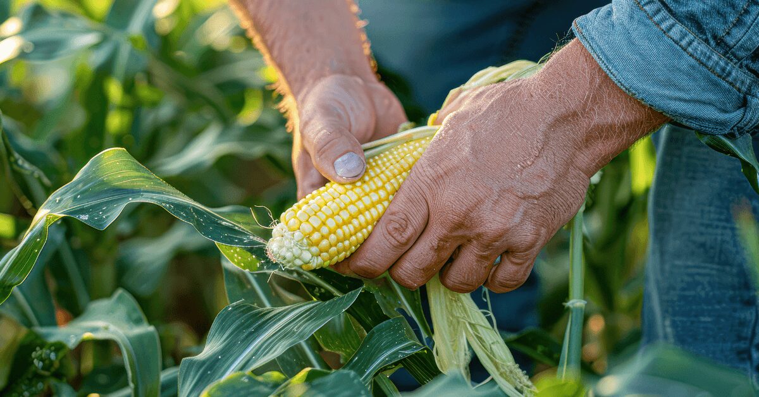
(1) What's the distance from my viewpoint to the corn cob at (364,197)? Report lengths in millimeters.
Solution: 491 millimeters.
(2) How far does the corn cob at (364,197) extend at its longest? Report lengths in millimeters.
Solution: 190 millimeters.
